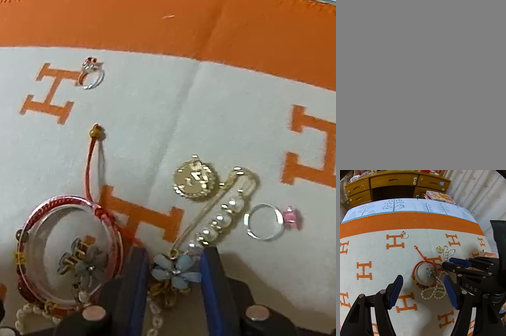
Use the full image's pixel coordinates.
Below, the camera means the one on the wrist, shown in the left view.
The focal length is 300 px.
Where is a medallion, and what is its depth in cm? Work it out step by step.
Position in the image: (195, 179)
Edges: (177, 194), (214, 168)
Size in pixels = sqrt((214 - 177)^2 + (194 - 168)^2) = 45 px
Actual size ≈ 2.1 cm
Depth = focal length * actual size / size in pixels = 300 * 2.1 / 45 = 14.0 cm
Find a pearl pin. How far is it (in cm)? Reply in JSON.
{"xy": [222, 218], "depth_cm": 13.5}
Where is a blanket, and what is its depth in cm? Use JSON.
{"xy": [271, 96], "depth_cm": 15.0}
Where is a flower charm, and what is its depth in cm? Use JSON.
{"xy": [175, 269], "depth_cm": 12.9}
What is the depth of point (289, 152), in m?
0.139
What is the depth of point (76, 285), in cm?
13.8
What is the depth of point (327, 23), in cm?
15.9
